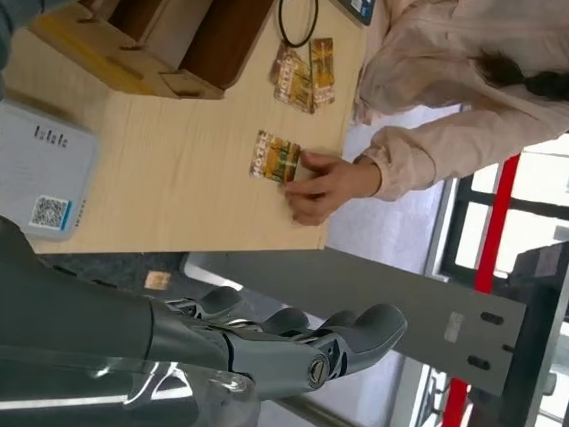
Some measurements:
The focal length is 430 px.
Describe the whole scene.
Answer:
A person in a pale pink top reaches over a light wooden table with several small, colorful, flat packets on it. A wooden box and a white box with a QR code are also on the table. A dark grey robotic hand extends across the lower part of the view, and there is a window with a red strip on the right.
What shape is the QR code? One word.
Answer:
Square
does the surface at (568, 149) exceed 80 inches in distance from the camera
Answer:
yes
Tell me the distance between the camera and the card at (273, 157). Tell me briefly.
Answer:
Estimated at 20.8 inches.
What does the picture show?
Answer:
A person's hand touches a small colorful packet on a light wooden table, with a grey robotic hand nearby.
